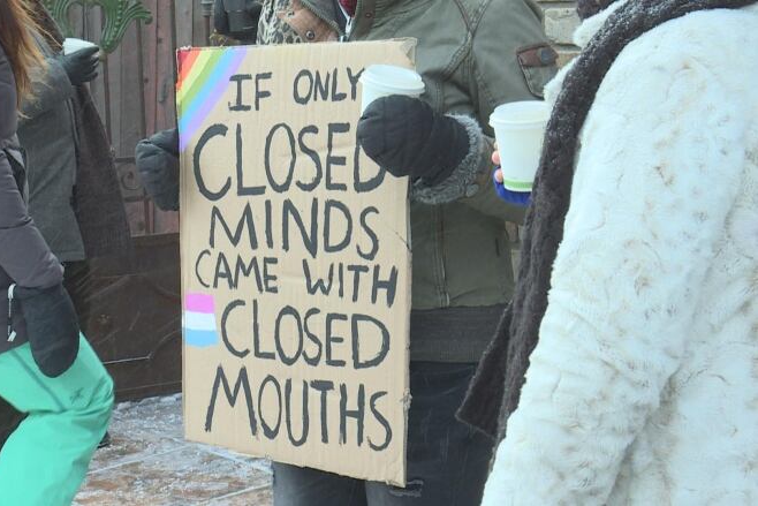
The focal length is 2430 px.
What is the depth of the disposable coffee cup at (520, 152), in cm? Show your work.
Endpoints: (527, 100), (506, 189)
Real span: about 13.7 cm
Span in the image = sqrt((527 - 506)^2 + (189 - 100)^2) = 91 px
Distance from the camera = focal length * real span / span in the image = 2430 * 13.7 / 91 = 365.8 cm
